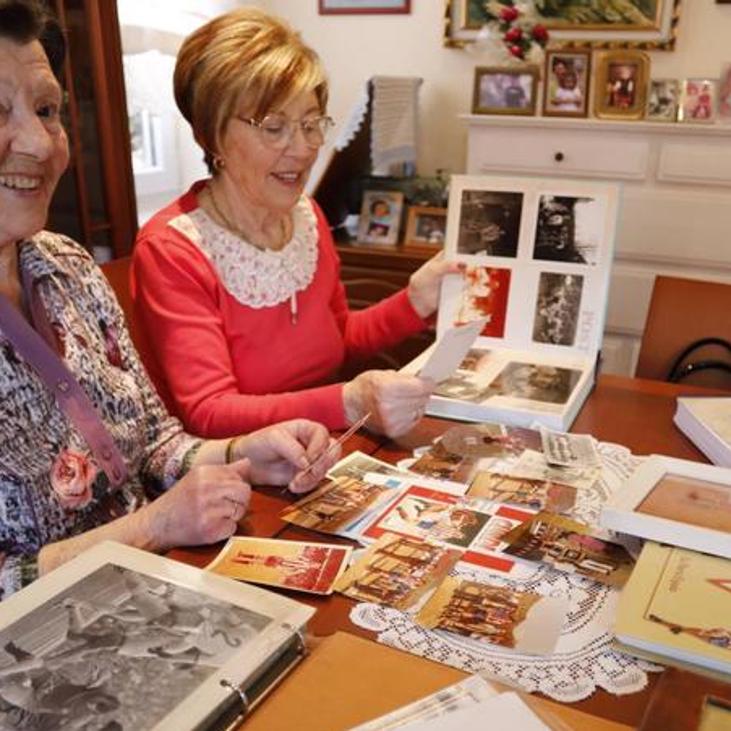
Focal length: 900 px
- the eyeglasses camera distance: 45 in
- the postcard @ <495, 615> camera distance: 28 in
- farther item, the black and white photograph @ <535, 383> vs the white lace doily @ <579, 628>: the black and white photograph
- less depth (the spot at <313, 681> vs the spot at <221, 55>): the spot at <313, 681>
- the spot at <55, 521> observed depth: 33 in
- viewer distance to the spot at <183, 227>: 45 in
